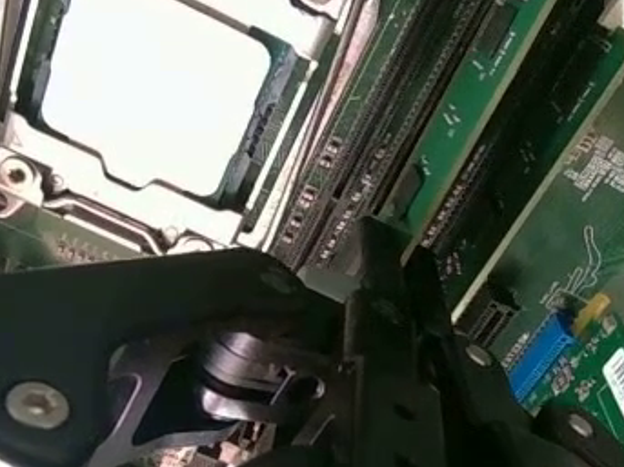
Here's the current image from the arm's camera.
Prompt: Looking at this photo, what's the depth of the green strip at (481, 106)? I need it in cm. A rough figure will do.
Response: 15 centimeters

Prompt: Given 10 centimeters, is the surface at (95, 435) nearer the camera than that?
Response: Yep

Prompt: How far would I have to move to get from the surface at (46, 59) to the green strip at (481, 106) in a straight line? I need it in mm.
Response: 95 millimeters

